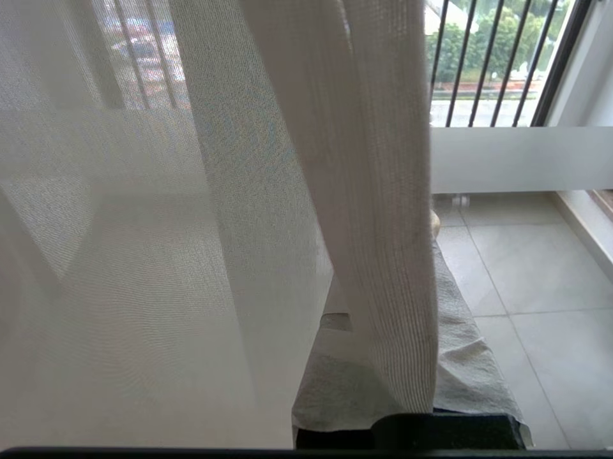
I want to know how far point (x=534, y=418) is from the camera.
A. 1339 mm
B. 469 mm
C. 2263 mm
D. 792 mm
A.
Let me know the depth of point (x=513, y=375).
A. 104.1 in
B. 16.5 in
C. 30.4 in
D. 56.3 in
D.
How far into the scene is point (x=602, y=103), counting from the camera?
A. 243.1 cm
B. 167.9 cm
B.
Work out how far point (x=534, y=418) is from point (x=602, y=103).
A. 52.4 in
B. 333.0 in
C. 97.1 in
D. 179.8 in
A.
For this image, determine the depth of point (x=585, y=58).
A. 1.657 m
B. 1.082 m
A.
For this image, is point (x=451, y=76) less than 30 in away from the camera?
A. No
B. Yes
A.
